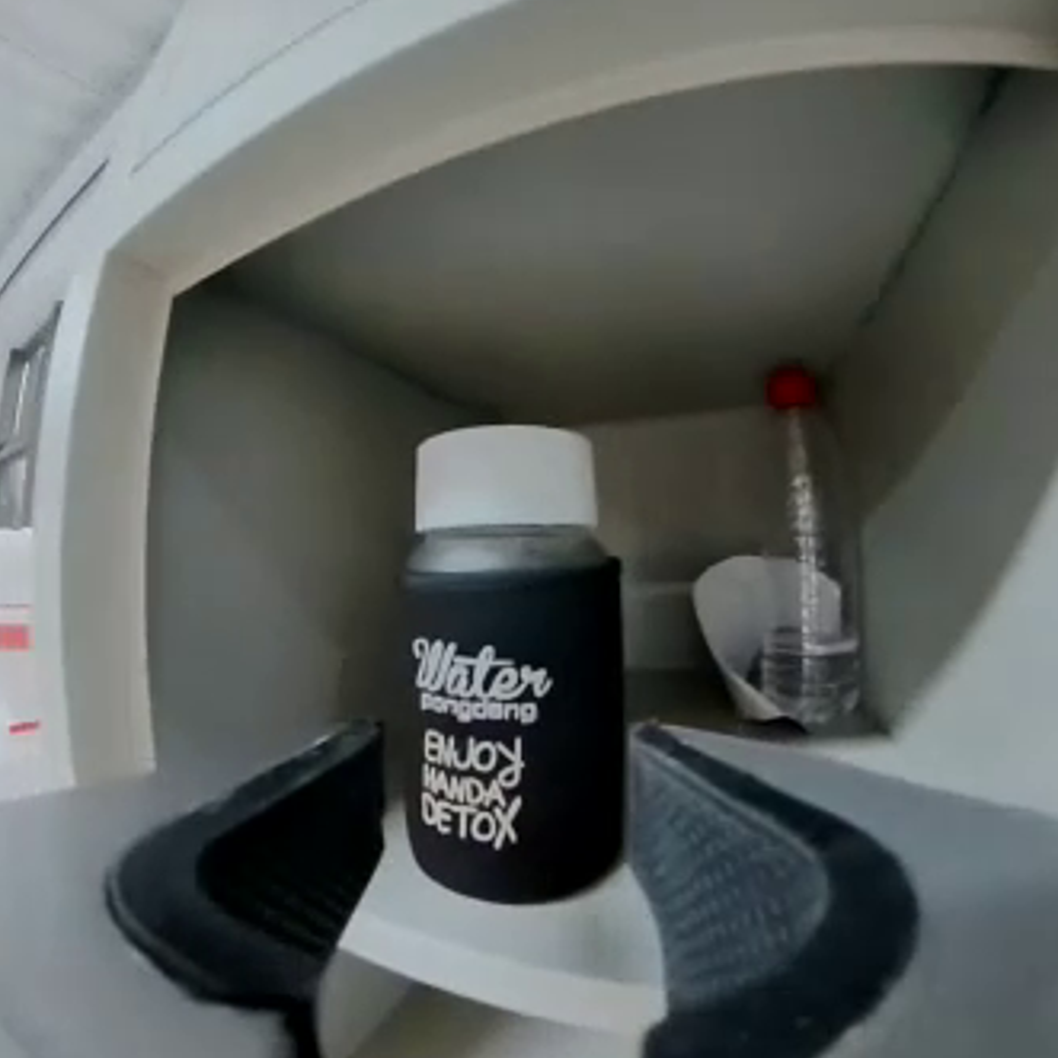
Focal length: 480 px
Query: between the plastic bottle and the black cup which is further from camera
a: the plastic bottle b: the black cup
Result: a
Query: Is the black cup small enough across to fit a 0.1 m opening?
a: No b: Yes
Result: b
